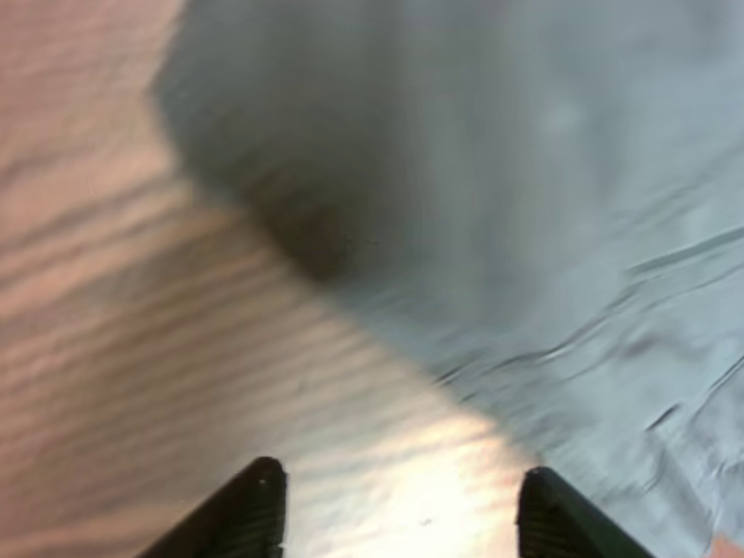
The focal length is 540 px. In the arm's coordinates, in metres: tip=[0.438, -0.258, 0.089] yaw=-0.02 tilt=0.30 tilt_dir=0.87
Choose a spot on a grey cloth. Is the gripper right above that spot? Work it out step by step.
Grey cloth: pixel (595, 185)
Spot straight below the gripper: (352, 335)
Error right in the image ≈ 0.084 m
Error up in the image ≈ 0.051 m
Image right, in the arm's axes = (cos(yaw), sin(yaw)) = (cos(-0.02), sin(-0.02)) = (1.000, -0.020)
Image up, in the arm's axes = (-sin(yaw), cos(yaw)) = (0.020, 1.000)
Move = error right × image right + error up × image up = 0.084 × (1.000, -0.020) + 0.051 × (0.020, 1.000) = (0.085, 0.049) m
Goal = tip + move = (0.438, -0.258) + (0.085, 0.049) = (0.523, -0.209) m
Distance to move = √(0.085² + 0.049²) = 0.098 m
Lined up (within 0.02 m)? 0.098 ≥ 0.02, so no
